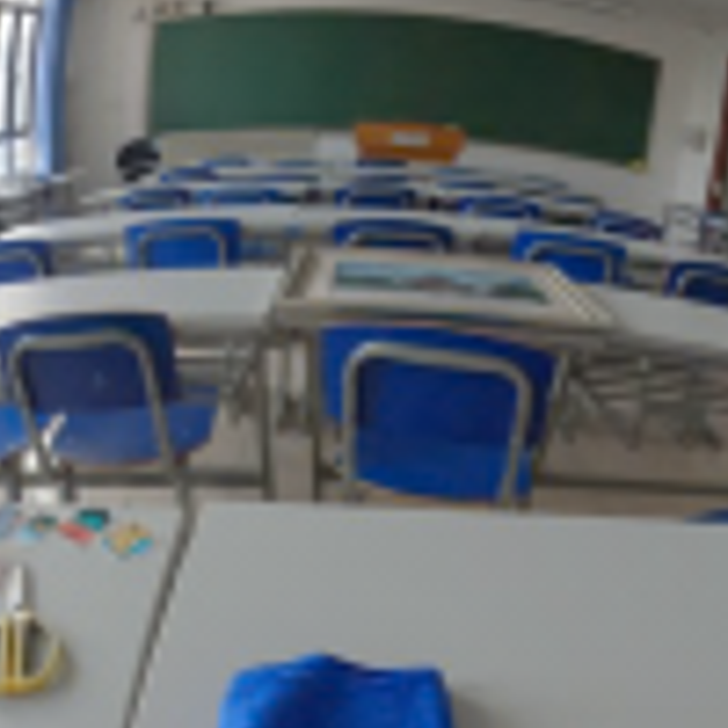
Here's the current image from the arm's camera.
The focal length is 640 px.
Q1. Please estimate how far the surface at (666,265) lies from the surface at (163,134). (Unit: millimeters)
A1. 5822 mm

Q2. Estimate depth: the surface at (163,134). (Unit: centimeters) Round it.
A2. 643 cm

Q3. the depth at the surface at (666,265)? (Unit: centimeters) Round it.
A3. 216 cm

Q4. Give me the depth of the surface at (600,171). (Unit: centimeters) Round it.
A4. 697 cm

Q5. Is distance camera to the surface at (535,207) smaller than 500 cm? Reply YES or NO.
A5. YES

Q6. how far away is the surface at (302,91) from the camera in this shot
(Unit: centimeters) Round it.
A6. 640 cm

